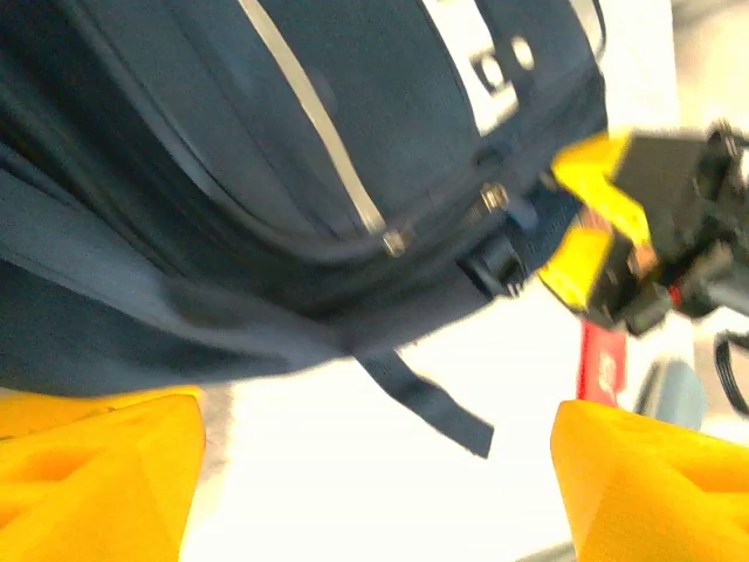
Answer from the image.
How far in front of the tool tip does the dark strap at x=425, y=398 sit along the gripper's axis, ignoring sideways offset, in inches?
6 inches or so.

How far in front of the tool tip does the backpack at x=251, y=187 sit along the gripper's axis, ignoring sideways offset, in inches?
3 inches or so.

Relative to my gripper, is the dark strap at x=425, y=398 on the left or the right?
Right, judging by the image.

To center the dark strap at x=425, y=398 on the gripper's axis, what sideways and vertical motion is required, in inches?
It's 1 inch to the right and 5 inches down.

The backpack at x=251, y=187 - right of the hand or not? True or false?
False.

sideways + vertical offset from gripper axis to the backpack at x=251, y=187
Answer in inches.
The alignment correction needed for the backpack at x=251, y=187 in the gripper's frame is 2 inches left and 1 inch up.

